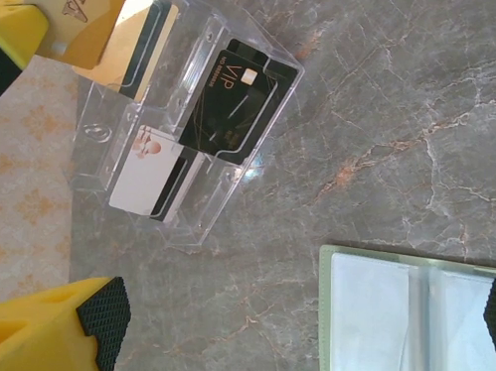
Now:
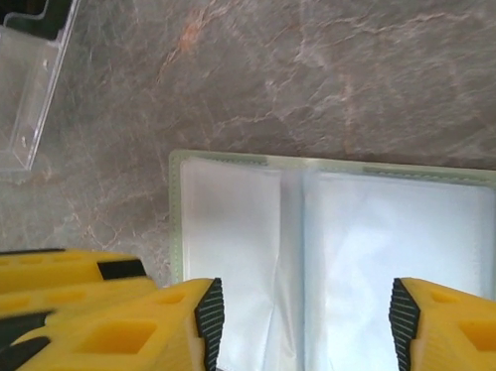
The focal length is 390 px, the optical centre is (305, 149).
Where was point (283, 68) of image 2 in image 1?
[417, 212]
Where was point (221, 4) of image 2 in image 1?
[370, 158]
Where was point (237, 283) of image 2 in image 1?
[371, 363]
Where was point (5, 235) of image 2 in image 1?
[171, 291]
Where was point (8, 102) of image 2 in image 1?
[195, 196]
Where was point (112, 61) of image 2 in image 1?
[280, 180]
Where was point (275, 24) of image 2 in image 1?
[412, 180]
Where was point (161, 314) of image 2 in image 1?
on the gripper
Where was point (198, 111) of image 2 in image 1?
[347, 229]
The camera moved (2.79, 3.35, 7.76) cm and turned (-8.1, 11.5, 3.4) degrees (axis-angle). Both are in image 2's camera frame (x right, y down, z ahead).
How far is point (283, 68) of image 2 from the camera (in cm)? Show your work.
Match in image 1: (417, 212)
Lens distortion: small
Corrected for the turn = (417, 212) rotated by (8.1, -11.5, -3.4) degrees = (337, 151)
Disparity in y = 151 - 68 = 83 px
Pixels from centre = 151 - 149 = 2 px
Depth = (focal length * move down - pixels from centre * move ahead) / disparity = (390 * 3.35 - 2 * 7.76) / 83 = (1306.5 - 15.52) / 83 = 1290.98 / 83 = 15.6 cm
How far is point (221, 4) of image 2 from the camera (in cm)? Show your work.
Match in image 1: (370, 158)
Lens distortion: small
Corrected for the turn = (370, 158) rotated by (8.1, -11.5, -3.4) degrees = (290, 101)
Disparity in y = 101 - 4 = 97 px
Pixels from centre = 101 - 149 = -48 px
Depth = (focal length * move down - pixels from centre * move ahead) / disparity = (390 * 3.35 - (-48) * 7.76) / 97 = (1306.5 - (-372.48)) / 97 = 1678.98 / 97 = 17.3 cm
